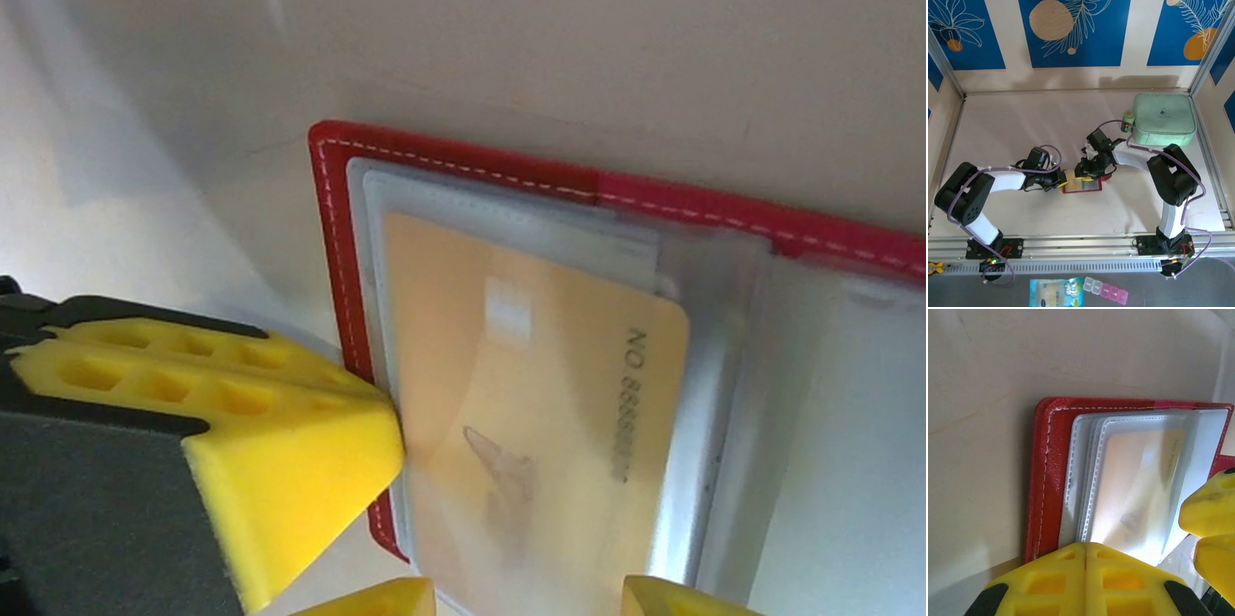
For the fingertips to be even with the tan-gold credit card @ x=540, y=443, the arm must advance 0.021 metres.
For a straight-on approach to the tan-gold credit card @ x=540, y=443, shift the end effector 0.002 metres right and 0.015 metres up.
